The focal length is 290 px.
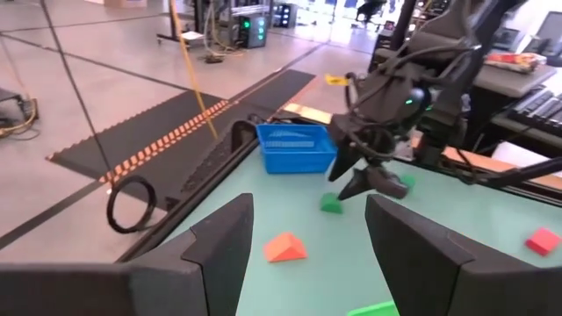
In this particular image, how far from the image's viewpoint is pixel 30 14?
3963mm

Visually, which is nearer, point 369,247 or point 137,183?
point 369,247

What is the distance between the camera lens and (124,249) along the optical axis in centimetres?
134.1

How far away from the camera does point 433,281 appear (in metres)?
0.066

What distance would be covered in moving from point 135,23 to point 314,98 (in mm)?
3640

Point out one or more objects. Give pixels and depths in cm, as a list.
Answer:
- red wedge-shaped block [285,247]: 39.4 cm

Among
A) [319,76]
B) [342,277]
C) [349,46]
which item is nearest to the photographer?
[342,277]

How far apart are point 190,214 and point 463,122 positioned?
553mm

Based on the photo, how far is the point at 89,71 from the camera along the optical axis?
2.990 meters

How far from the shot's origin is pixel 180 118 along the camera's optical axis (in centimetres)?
242.3

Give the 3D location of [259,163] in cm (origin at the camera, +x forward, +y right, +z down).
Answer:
(58.5, -4.9, 0.6)

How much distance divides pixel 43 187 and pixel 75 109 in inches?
40.57

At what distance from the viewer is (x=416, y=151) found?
0.640 metres

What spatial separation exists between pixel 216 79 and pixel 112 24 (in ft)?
8.523

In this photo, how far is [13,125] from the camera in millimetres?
2043

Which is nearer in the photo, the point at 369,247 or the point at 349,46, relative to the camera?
the point at 369,247

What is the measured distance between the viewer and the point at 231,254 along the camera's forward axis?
80 millimetres

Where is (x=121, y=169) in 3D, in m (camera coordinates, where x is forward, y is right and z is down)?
(1.782, -1.019, 0.057)
